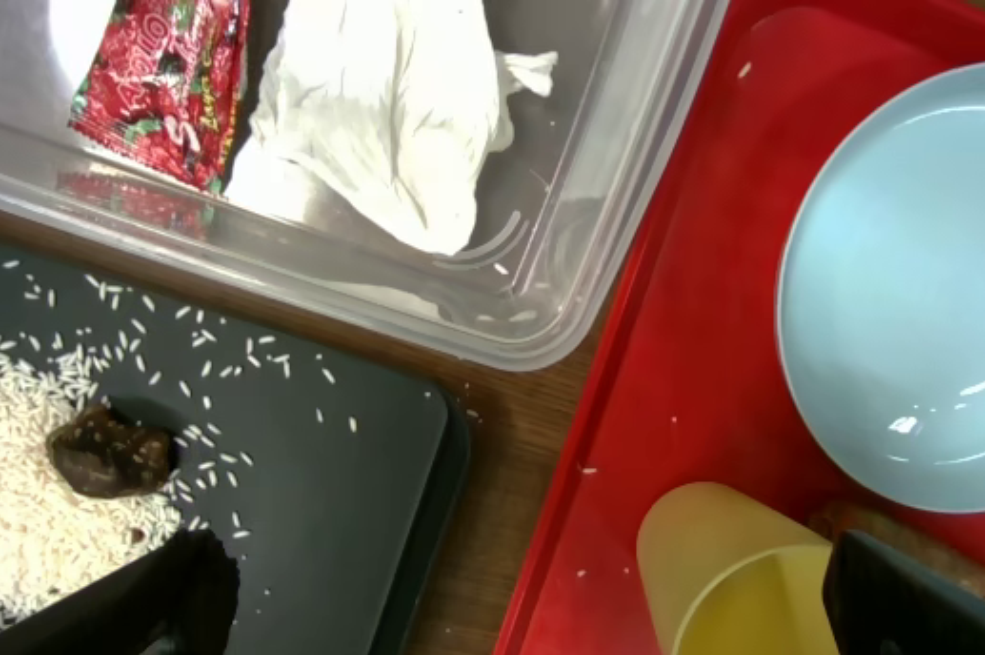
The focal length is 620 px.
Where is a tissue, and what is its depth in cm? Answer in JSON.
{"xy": [387, 115], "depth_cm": 22.0}
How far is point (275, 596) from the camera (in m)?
0.265
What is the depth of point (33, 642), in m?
0.061
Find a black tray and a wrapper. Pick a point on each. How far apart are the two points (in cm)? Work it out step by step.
Black tray: at (319, 515), depth ~ 26.1 cm
Wrapper: at (160, 77), depth ~ 21.9 cm
Offset in the image plane ~ 17.3 cm
Depth offset = 26.1 - 21.9 = 4.2 cm
Straight-line distance = sqrt(offset in the image plane**2 + depth offset**2) = sqrt(17.3**2 + 4.2**2) = 17.8 cm
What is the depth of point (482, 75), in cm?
21.3
